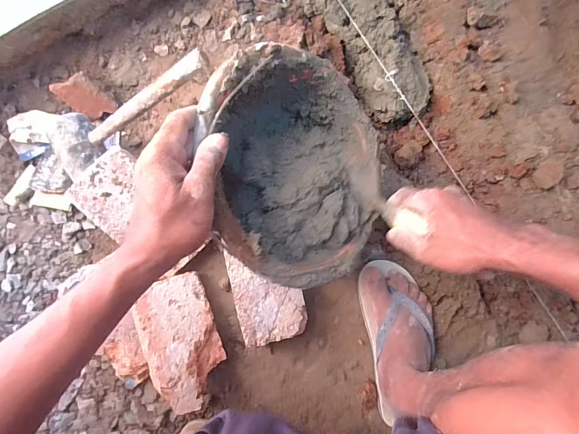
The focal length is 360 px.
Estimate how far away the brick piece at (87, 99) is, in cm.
58.2
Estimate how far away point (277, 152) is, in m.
0.362
